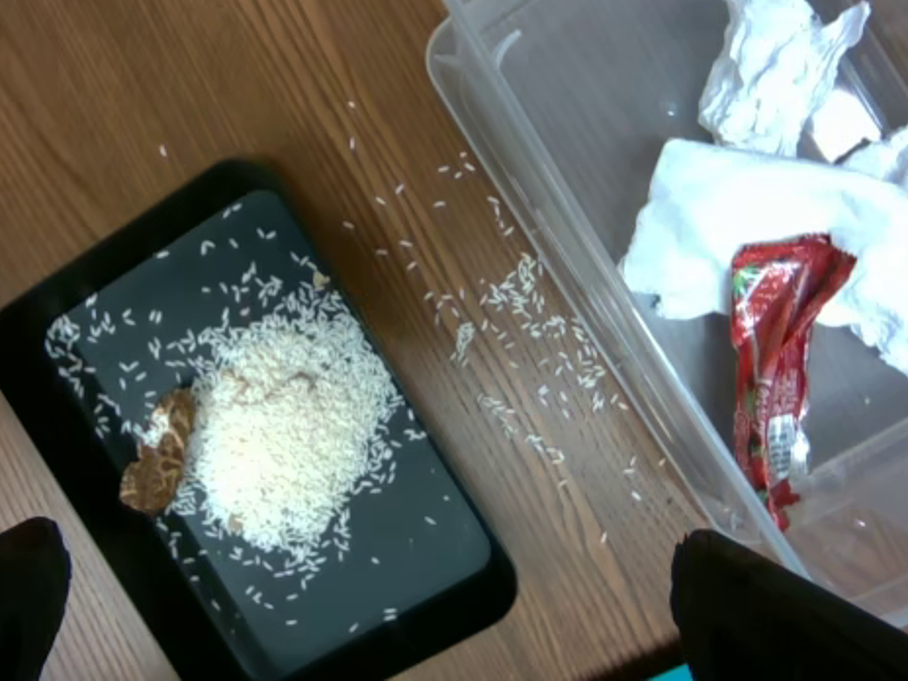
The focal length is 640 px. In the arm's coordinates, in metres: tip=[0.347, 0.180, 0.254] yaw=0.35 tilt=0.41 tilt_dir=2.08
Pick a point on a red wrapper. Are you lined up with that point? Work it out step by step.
Red wrapper: pixel (791, 272)
Spot straight below the gripper: (404, 367)
Error right in the picture ≈ 0.181 m
Error up in the picture ≈ 0.053 m
Picture right, in the arm's axes = (cos(yaw), sin(yaw)) = (cos(0.35), sin(0.35)) = (0.939, 0.343)
Picture up, in the arm's axes = (-sin(yaw), cos(yaw)) = (-0.343, 0.939)
Move = error right × picture right + error up × picture up = 0.181 × (0.939, 0.343) + 0.053 × (-0.343, 0.939) = (0.152, 0.112) m
Goal = tip + move = (0.347, 0.180) + (0.152, 0.112) = (0.499, 0.292) m
Length of the move = √(0.152² + 0.112²) = 0.189 m
Lined up (within 0.02 m)? 0.189 ≥ 0.02, so no
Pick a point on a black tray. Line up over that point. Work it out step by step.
Black tray: pixel (439, 576)
Spot straight below the gripper: (404, 367)
Error right in the picture ≈ 0.022 m
Error up in the picture ≈ -0.118 m
Picture right, in the arm's axes = (cos(yaw), sin(yaw)) = (cos(0.35), sin(0.35)) = (0.939, 0.343)
Picture up, in the arm's axes = (-sin(yaw), cos(yaw)) = (-0.343, 0.939)
Move = error right × picture right + error up × picture up = 0.022 × (0.939, 0.343) + (-0.118) × (-0.343, 0.939) = (0.061, -0.103) m
Goal = tip + move = (0.347, 0.180) + (0.061, -0.103) = (0.408, 0.077) m
Length of the move = √(0.061² + (-0.103)²) = 0.120 m
Lined up to begin with (within 0.02 m)? 0.120 ≥ 0.02, so no
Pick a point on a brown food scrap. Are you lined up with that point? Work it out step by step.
Brown food scrap: pixel (157, 472)
Spot straight below the gripper: (404, 367)
Error right in the picture ≈ -0.134 m
Error up in the picture ≈ -0.058 m
Picture right, in the arm's axes = (cos(yaw), sin(yaw)) = (cos(0.35), sin(0.35)) = (0.939, 0.343)
Picture up, in the arm's axes = (-sin(yaw), cos(yaw)) = (-0.343, 0.939)
Move = error right × picture right + error up × picture up = -0.134 × (0.939, 0.343) + (-0.058) × (-0.343, 0.939) = (-0.106, -0.100) m
Goal = tip + move = (0.347, 0.180) + (-0.106, -0.100) = (0.241, 0.080) m
Length of the move = √((-0.106)² + (-0.100)²) = 0.146 m
Lined up (within 0.02 m)? 0.146 ≥ 0.02, so no
